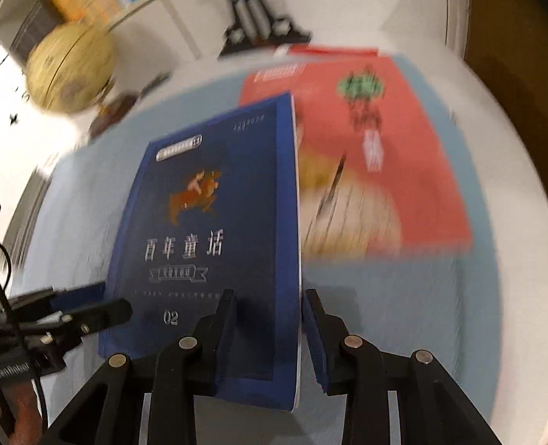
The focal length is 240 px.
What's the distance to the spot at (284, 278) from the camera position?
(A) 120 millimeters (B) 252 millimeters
(A) 120 millimeters
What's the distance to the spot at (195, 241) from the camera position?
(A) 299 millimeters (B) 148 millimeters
(B) 148 millimeters
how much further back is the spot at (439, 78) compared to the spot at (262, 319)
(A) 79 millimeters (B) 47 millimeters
(A) 79 millimeters
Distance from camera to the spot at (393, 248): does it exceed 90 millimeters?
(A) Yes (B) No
(A) Yes
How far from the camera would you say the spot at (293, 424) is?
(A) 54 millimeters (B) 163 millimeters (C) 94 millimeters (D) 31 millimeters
(C) 94 millimeters
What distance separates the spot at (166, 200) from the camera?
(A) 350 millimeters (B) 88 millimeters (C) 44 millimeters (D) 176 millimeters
(D) 176 millimeters
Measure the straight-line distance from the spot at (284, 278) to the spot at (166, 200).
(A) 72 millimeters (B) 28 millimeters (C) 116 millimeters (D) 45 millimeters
(C) 116 millimeters
